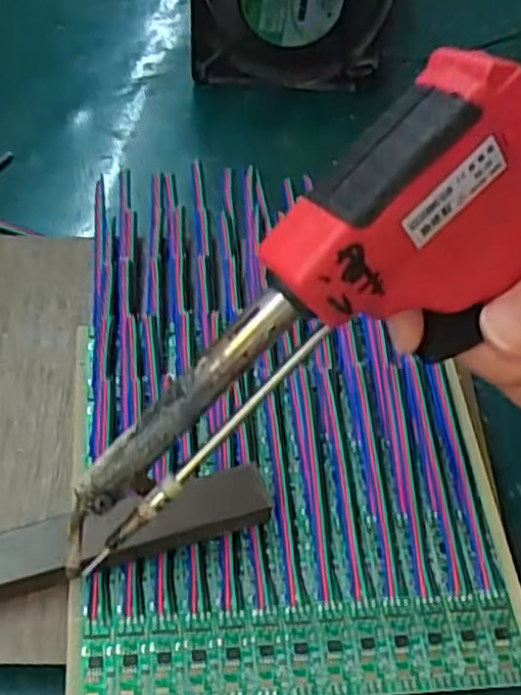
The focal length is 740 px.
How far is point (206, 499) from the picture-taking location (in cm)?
26.7

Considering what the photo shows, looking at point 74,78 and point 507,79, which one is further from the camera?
point 74,78

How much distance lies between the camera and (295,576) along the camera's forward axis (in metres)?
0.275

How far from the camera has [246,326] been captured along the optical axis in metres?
0.210

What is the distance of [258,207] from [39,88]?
19.9 cm

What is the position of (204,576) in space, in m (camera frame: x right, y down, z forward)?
(-0.021, 0.086, 0.272)

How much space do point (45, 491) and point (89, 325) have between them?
0.081 meters

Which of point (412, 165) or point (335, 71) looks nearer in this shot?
point (412, 165)

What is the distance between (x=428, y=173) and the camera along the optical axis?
0.198 meters

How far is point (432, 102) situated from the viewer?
20.0 cm

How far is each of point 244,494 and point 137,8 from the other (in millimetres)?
405

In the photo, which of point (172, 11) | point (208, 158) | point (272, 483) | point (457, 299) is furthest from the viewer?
point (172, 11)

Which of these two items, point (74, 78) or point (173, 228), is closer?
point (173, 228)

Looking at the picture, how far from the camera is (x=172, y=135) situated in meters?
0.461

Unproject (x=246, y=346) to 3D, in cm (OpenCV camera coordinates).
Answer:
(-0.4, 0.0, 21.1)

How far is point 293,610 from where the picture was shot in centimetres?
26.7

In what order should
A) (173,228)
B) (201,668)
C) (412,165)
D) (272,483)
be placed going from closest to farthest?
(412,165) < (201,668) < (272,483) < (173,228)

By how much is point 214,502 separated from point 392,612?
0.250ft

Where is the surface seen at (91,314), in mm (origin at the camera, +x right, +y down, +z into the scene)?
(-78, -15, 335)

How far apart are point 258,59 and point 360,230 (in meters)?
0.316

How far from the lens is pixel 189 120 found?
468mm

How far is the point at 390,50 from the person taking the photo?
472mm

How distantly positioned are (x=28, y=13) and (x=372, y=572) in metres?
0.432
